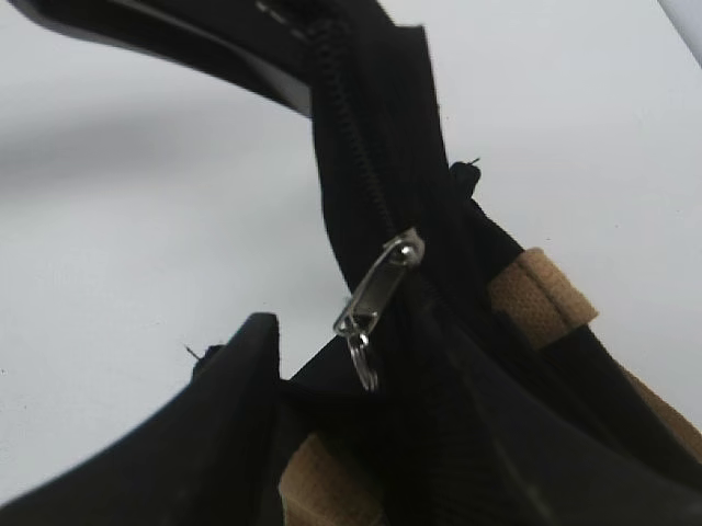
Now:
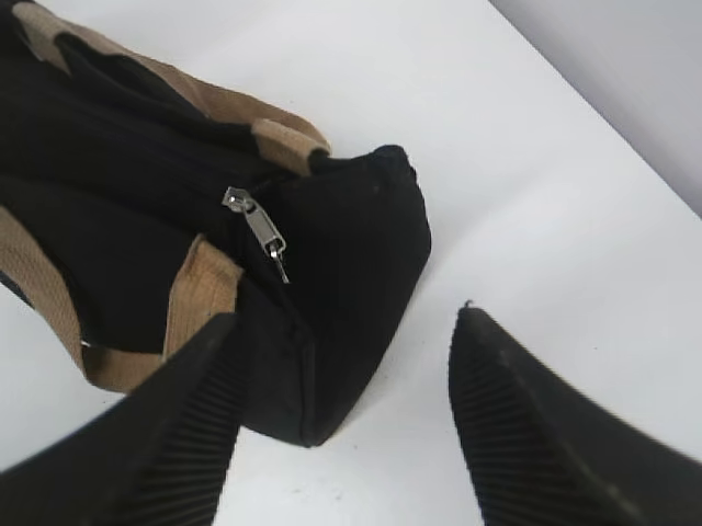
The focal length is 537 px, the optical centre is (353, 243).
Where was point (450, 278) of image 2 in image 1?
out of view
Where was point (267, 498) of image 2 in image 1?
out of view
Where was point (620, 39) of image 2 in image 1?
out of view
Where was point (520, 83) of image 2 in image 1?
out of view
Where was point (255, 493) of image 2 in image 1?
out of view
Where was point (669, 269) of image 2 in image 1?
out of view
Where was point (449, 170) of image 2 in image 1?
out of view
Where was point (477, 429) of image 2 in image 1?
on the gripper
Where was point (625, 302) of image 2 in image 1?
out of view
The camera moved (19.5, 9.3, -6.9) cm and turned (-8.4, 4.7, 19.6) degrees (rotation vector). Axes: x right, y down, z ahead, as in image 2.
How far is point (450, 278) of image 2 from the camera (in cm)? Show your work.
Same point in image 1: out of view, so can't triangulate
Depth: about 37.3 cm
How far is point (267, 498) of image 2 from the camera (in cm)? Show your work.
Same point in image 1: out of view, so can't triangulate
Depth: about 33.8 cm
